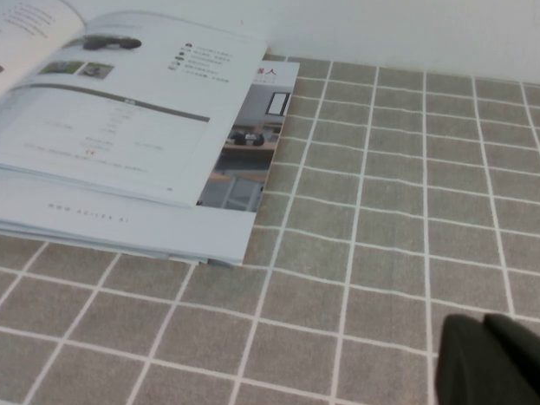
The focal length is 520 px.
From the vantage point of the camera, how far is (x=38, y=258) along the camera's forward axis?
323 millimetres

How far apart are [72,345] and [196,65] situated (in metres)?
0.310

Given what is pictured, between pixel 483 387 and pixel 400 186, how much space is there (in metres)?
0.322

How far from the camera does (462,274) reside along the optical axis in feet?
1.087

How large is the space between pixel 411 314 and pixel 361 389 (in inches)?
2.38

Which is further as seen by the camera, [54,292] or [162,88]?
[162,88]

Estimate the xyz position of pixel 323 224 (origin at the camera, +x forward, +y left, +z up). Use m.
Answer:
(0.360, -0.037, -0.015)

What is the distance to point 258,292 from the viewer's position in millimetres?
310

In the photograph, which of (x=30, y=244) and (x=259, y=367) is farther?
(x=30, y=244)

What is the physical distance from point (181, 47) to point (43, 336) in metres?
0.337

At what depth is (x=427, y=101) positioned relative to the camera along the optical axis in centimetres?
50.0

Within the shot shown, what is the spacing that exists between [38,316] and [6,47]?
1.064 feet

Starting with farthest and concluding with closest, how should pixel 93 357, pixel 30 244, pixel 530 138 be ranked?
pixel 530 138 → pixel 30 244 → pixel 93 357

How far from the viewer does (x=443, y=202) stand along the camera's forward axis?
1.266ft

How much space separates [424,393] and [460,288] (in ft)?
0.264

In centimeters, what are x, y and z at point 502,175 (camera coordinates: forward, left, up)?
(41.6, -18.2, 2.1)

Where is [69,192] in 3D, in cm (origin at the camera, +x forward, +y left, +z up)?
(35.6, 13.5, 0.7)

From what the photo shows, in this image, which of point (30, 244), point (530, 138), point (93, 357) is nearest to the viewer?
point (93, 357)

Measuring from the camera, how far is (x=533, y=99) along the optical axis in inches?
20.29

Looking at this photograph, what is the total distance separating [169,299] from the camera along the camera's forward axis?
0.993ft

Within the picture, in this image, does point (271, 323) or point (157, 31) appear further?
point (157, 31)

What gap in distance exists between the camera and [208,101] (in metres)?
0.460

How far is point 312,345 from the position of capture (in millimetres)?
285
